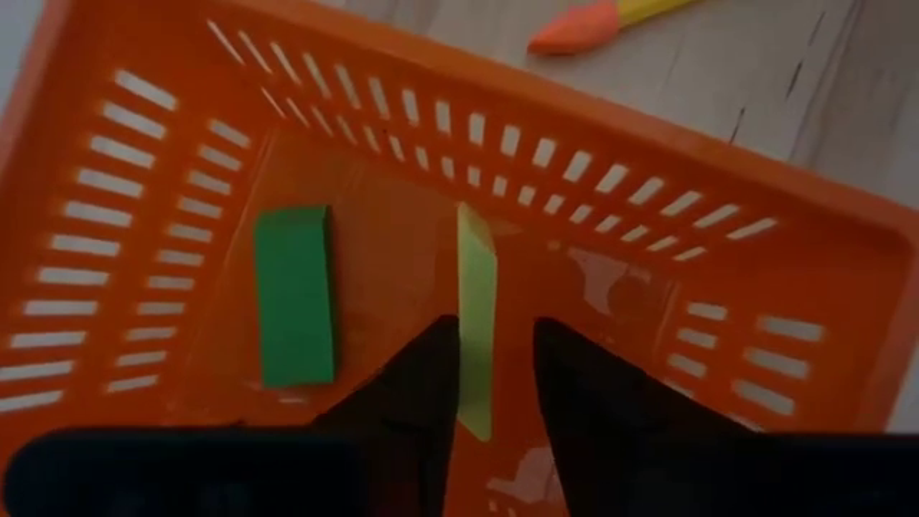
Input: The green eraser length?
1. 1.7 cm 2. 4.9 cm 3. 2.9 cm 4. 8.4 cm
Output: 2
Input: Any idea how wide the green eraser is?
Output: 2.1 cm
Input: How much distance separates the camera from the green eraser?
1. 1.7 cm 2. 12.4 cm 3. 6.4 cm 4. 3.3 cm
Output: 2
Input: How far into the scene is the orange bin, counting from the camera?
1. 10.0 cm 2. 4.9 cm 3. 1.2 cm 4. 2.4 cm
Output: 1
